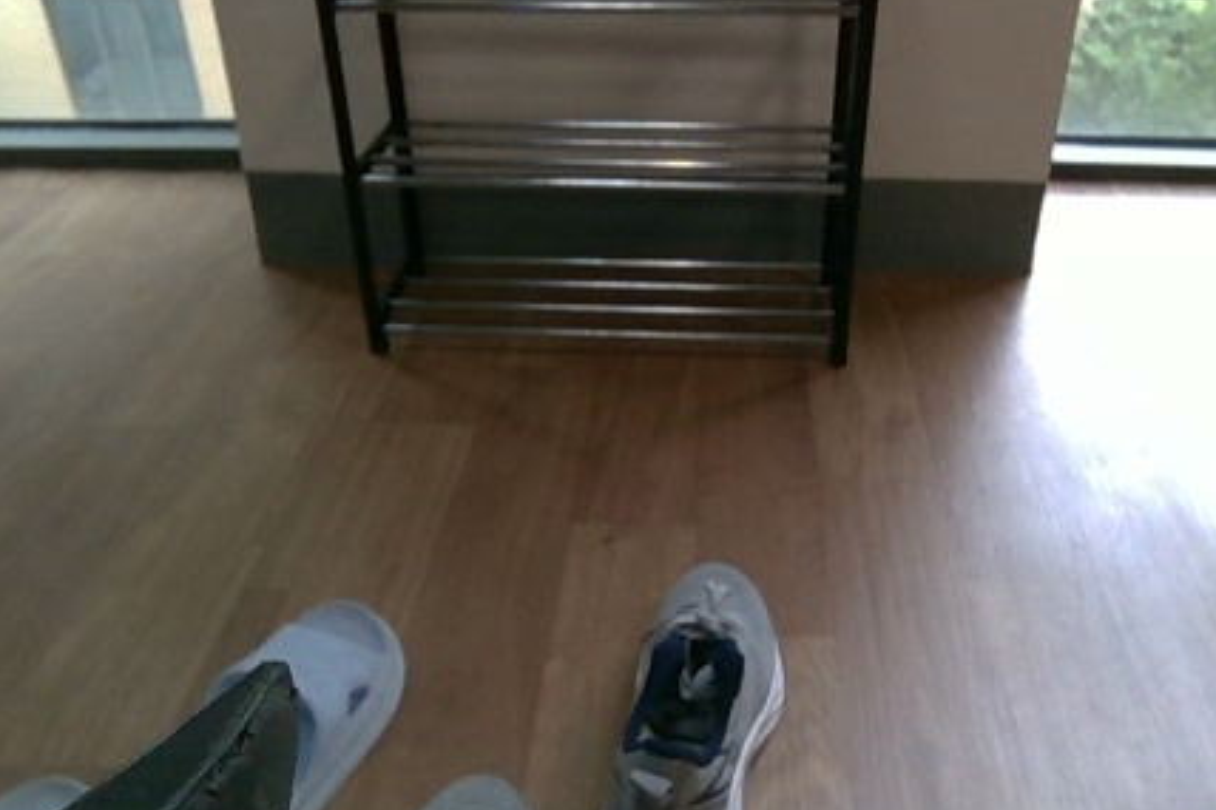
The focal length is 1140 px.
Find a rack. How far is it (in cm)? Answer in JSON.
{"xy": [649, 302], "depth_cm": 129.1}
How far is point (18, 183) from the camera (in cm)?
161.4
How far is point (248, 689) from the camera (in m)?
0.093
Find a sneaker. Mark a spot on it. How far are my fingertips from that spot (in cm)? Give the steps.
Where the fingertips would meet: at (765, 705), depth ≈ 10.0 cm
Sneaker: at (711, 666), depth ≈ 68.2 cm
Ahead = object depth - fingertip depth = 68.2 - 10.0 = 58.2 cm
Right of the fingertips ≈ 1.3 cm
Down from the fingertips ≈ 10.7 cm
Total distance = √(ahead² + right² + down²) = √(58.2² + 1.3² + 10.7²) = 59.2 cm
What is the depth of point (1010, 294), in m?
1.310
